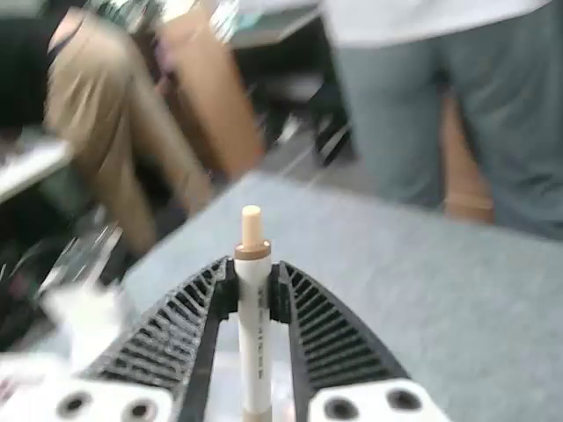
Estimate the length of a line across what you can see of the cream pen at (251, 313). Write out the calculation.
True size ≈ 1.1 cm
Edge pixels: (238, 313), (269, 313)
Apparent size = 269 − 238 = 31 px
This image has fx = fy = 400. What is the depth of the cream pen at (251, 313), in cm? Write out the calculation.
Distance = focal length × true size / apparent size = 400 × 1.1 / 31 = 14.2 cm
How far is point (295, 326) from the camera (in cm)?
10.2
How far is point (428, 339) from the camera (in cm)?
45.1
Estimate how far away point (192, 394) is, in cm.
8.3
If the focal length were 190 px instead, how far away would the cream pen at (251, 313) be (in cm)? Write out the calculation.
Distance = focal length × true size / apparent size = 190 × 1.1 / 31 = 6.7 cm
